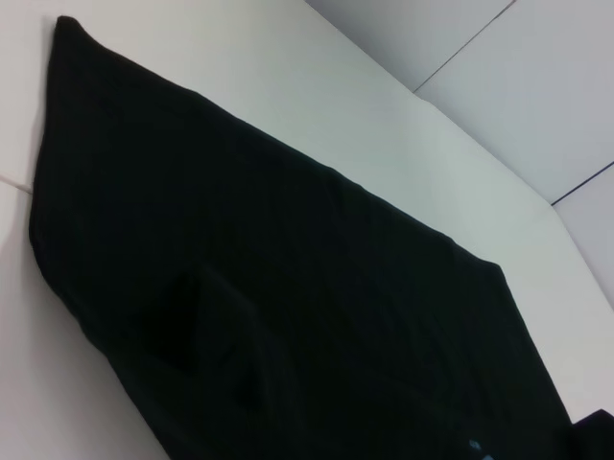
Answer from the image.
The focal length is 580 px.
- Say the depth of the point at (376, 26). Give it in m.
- 0.846 m.
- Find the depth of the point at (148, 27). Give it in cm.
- 45.5 cm.
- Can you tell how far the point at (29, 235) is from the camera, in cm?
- 26.7 cm.
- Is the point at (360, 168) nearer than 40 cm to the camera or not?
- No.
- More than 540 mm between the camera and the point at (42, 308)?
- No.
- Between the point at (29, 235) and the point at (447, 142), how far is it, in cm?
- 70.2 cm.
